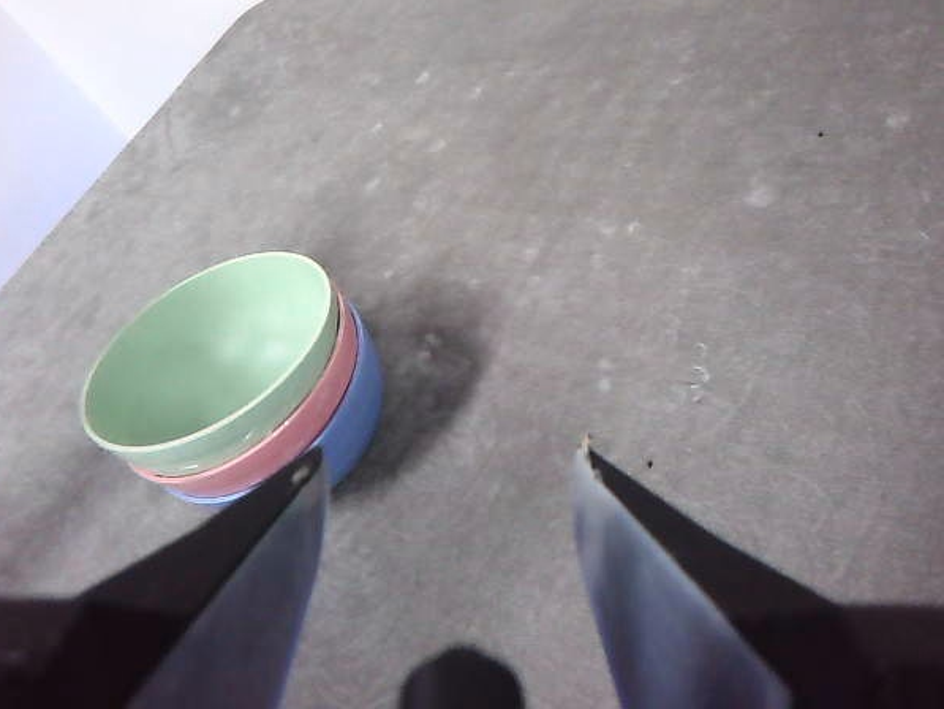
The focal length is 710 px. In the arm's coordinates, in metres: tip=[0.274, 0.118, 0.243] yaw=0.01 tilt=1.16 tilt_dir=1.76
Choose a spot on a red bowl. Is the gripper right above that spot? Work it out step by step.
Red bowl: pixel (304, 426)
Going straight down, the gripper lands: below the image
Gap right in the image: about -0.138 m
Gap up in the image: about 0.139 m
Image right, in the arm's axes = (cos(yaw), sin(yaw)) = (cos(0.01), sin(0.01)) = (1.000, 0.010)
Image up, in the arm's axes = (-sin(yaw), cos(yaw)) = (-0.010, 1.000)
Move = gap right * image right + gap up * image up = -0.138 * (1.000, 0.010) + 0.139 * (-0.010, 1.000) = (-0.139, 0.138) m
Target = tip + move = (0.274, 0.118) + (-0.139, 0.138) = (0.135, 0.256) m
Length of the move = sqrt((-0.139)^2 + 0.138^2) = 0.196 m
Lined up (within 0.02 m)? 0.196 >= 0.02, so no
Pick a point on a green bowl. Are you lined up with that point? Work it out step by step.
Green bowl: pixel (209, 353)
Going straight down, the gripper lands: below the image
Gap right in the image: about -0.239 m
Gap up in the image: about 0.239 m
Image right, in the arm's axes = (cos(yaw), sin(yaw)) = (cos(0.01), sin(0.01)) = (1.000, 0.010)
Image up, in the arm's axes = (-sin(yaw), cos(yaw)) = (-0.010, 1.000)
Move = gap right * image right + gap up * image up = -0.239 * (1.000, 0.010) + 0.239 * (-0.010, 1.000) = (-0.241, 0.237) m
Target = tip + move = (0.274, 0.118) + (-0.241, 0.237) = (0.033, 0.355) m
Length of the move = sqrt((-0.241)^2 + 0.237^2) = 0.338 m
Lined up (within 0.02 m)? 0.338 >= 0.02, so no
